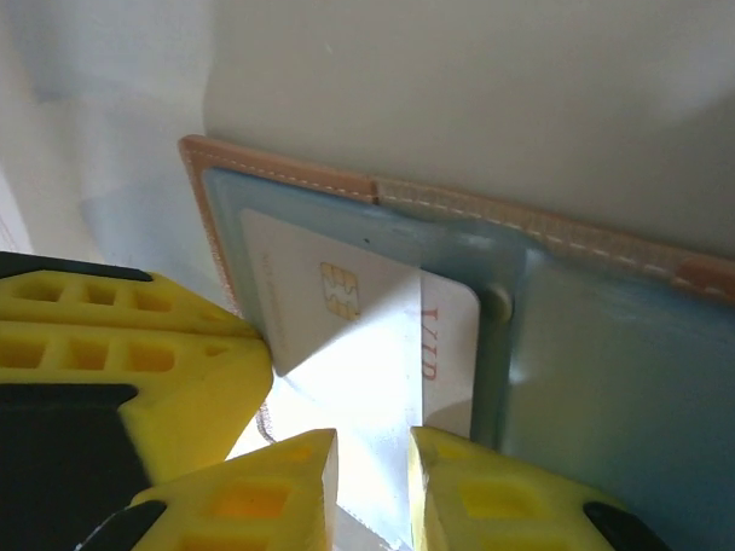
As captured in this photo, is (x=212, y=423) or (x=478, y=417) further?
(x=212, y=423)

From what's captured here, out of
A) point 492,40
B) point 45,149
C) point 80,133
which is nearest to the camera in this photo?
point 492,40

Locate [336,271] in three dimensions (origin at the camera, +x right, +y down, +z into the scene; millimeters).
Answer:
(-6, -1, 87)

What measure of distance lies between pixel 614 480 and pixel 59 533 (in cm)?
10.1

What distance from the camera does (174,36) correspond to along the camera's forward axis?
0.100 meters

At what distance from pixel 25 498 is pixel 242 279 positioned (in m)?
0.059

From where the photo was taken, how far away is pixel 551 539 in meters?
0.057

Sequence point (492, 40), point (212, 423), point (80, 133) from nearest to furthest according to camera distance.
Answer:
point (492, 40)
point (212, 423)
point (80, 133)

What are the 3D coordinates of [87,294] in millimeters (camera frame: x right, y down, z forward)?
(-70, 5, 118)

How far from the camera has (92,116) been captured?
147mm

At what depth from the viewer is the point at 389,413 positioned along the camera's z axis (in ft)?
0.312

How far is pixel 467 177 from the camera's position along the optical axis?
2.70 inches

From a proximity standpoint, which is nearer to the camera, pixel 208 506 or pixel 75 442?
pixel 208 506

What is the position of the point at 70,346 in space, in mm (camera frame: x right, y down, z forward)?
(-62, 15, 98)

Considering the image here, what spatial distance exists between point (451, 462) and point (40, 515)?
3.08 inches

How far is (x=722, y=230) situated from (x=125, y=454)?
0.332 ft

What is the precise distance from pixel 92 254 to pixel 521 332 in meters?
0.214

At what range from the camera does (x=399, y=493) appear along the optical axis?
108mm

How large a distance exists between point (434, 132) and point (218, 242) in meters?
0.066

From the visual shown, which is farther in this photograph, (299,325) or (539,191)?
(299,325)

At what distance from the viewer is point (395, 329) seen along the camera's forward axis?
8.2 centimetres

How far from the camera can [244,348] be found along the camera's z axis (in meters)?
0.114

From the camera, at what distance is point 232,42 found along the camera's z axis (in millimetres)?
89
